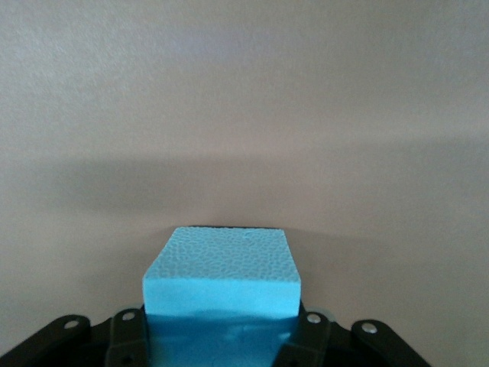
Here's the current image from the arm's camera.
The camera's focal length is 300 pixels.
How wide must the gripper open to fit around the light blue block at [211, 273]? About 58 millimeters across.
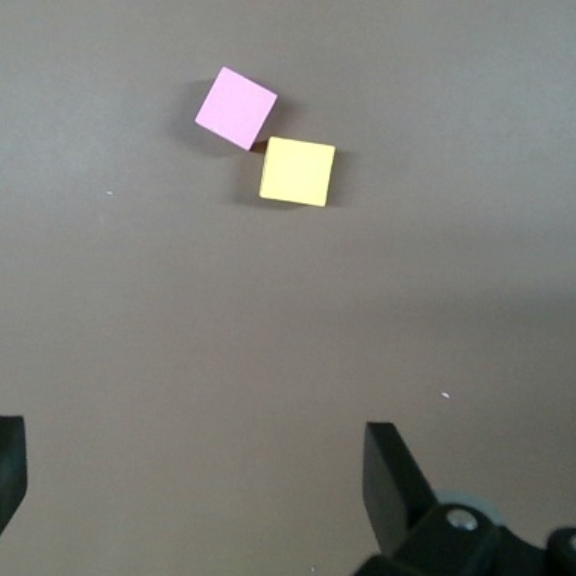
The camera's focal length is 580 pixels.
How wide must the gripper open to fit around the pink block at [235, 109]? About 60 millimeters across.
